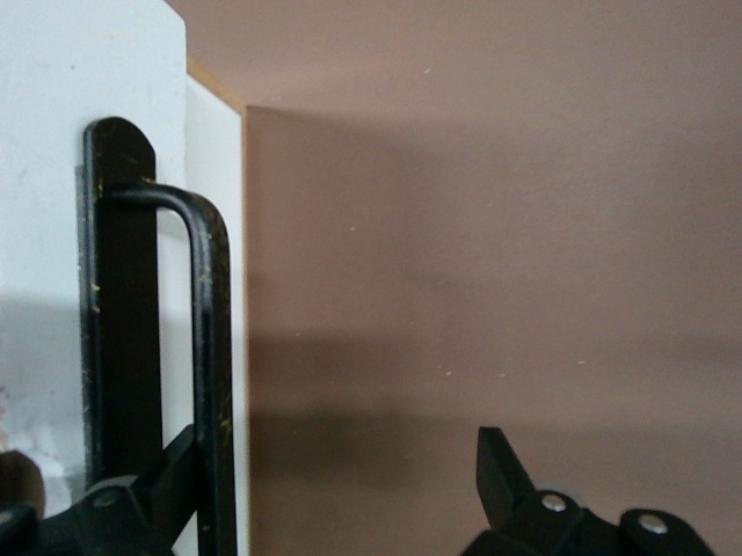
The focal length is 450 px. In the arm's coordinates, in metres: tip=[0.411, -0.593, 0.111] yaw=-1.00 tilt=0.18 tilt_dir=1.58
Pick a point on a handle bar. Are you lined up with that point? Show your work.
Handle bar: at (209, 348)
Going straight down, the gripper lands at: (388, 381)
Gap right in the picture: about -0.028 m
Gap up in the picture: about 0.045 m
Picture right, in the arm's axes = (cos(yaw), sin(yaw)) = (cos(-1.00), sin(-1.00)) = (0.540, -0.841)
Picture up, in the arm's axes = (-sin(yaw), cos(yaw)) = (0.841, 0.540)
Move = gap right * picture right + gap up * picture up = -0.028 * (0.540, -0.841) + 0.045 * (0.841, 0.540) = (0.023, 0.048) m
New position = tip + move = (0.411, -0.593) + (0.023, 0.048) = (0.434, -0.545) m
Length of the move = sqrt(0.023^2 + 0.048^2) = 0.053 m
Lined up (within 0.02 m)? 0.053 >= 0.02, so no
